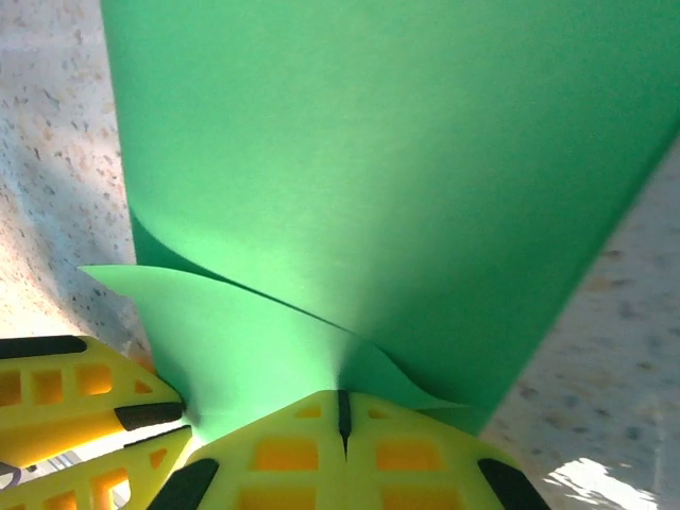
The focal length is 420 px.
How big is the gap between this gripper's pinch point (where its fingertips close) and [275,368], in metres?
0.022

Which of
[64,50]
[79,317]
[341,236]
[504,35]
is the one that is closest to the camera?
[504,35]

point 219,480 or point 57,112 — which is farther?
point 57,112

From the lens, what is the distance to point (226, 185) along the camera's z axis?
8.5 cm

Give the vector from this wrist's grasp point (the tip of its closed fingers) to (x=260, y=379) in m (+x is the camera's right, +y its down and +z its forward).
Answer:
(-0.023, -0.003, 0.016)

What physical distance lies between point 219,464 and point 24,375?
93 mm

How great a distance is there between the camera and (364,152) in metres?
0.064

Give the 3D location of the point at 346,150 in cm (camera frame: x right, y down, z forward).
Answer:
(0.1, -1.7, 6.6)

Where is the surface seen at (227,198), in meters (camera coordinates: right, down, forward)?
(-0.024, -0.013, 0.086)

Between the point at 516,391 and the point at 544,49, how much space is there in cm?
5.1

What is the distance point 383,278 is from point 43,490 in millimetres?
107

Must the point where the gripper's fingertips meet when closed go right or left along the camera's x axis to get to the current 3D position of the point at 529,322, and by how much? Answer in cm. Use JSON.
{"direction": "right", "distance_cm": 2.7}

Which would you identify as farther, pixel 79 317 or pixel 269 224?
pixel 79 317

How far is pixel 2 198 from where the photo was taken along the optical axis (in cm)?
15.5

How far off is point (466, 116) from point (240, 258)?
0.058 meters

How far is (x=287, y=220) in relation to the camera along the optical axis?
0.080 metres

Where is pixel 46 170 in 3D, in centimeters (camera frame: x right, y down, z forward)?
(-9.0, -2.7, 12.6)

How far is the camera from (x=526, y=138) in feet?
0.169

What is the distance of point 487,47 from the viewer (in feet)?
0.162

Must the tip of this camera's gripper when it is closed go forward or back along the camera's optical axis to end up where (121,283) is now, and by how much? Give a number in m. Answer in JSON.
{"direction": "forward", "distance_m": 0.036}

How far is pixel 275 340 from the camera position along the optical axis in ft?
0.323

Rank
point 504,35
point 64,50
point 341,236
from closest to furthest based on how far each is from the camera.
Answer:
point 504,35, point 341,236, point 64,50

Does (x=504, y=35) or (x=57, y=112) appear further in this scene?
(x=57, y=112)

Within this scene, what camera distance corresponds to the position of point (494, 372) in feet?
0.227

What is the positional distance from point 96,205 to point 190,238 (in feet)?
0.132

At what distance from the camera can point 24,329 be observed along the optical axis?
21.9 centimetres
